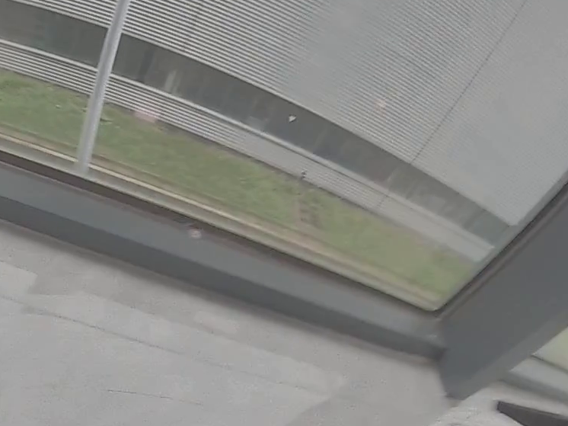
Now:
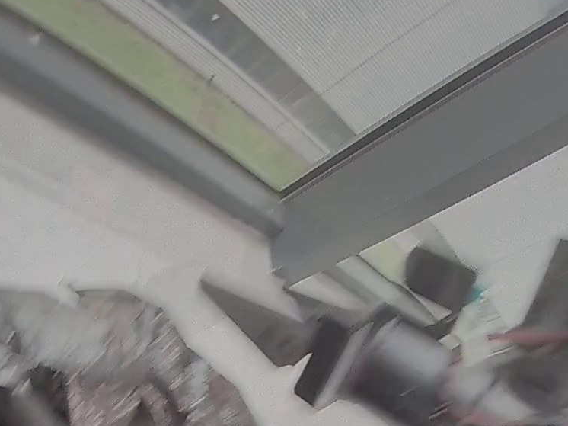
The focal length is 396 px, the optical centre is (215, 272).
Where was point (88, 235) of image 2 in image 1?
[288, 409]
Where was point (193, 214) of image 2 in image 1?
[367, 358]
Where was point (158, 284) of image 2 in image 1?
out of view
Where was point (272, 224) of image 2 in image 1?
[434, 347]
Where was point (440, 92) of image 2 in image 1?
[567, 183]
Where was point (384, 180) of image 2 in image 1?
[538, 284]
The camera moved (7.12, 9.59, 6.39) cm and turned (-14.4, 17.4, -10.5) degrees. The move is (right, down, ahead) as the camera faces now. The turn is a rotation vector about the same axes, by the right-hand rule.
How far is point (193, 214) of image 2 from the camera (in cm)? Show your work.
Match in image 1: (367, 358)
Lens distortion: too large to triangulate
Estimated depth ≈ 64.0 cm
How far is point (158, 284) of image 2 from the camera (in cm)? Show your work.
Match in image 1: out of view, so can't triangulate
Estimated depth ≈ 52.8 cm
